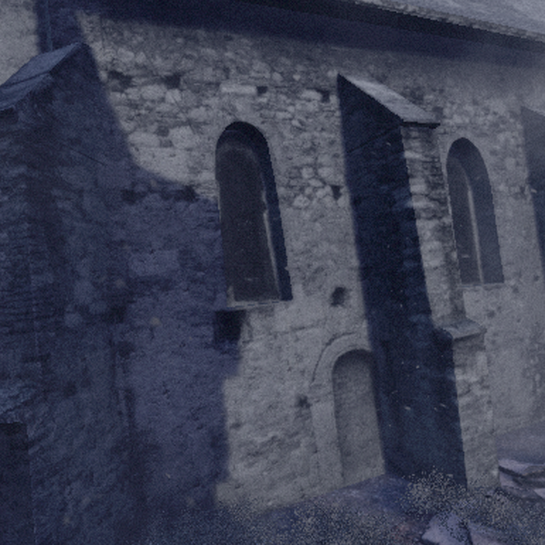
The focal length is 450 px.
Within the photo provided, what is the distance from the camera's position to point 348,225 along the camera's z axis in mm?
7125

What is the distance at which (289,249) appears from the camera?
6.62 meters

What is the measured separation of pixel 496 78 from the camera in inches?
352

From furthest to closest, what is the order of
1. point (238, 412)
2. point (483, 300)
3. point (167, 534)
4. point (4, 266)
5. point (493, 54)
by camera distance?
point (493, 54)
point (483, 300)
point (238, 412)
point (167, 534)
point (4, 266)

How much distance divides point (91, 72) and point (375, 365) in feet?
18.7

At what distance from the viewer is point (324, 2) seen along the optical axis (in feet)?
22.0

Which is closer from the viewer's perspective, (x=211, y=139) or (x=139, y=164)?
(x=139, y=164)

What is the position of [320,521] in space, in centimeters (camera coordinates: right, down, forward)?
(54, 287, 523)

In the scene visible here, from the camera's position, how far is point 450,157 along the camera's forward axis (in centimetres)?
877

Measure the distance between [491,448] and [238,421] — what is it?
331 centimetres

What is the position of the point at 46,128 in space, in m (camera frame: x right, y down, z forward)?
(-2.33, -1.48, 4.53)

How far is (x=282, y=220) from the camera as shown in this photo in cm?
660

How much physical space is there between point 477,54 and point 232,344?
7200 mm

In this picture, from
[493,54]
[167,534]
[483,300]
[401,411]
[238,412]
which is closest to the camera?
[167,534]

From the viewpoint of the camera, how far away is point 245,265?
6.65 metres

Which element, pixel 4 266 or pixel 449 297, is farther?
pixel 449 297

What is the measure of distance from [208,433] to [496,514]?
337cm

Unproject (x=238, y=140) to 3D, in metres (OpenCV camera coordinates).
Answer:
(-0.52, -1.96, 6.75)

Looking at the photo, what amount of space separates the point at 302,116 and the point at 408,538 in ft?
18.8

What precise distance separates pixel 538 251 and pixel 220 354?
676 cm

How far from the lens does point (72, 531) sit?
428 cm

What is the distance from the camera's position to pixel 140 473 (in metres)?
5.43

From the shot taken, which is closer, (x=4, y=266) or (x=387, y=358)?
(x=4, y=266)
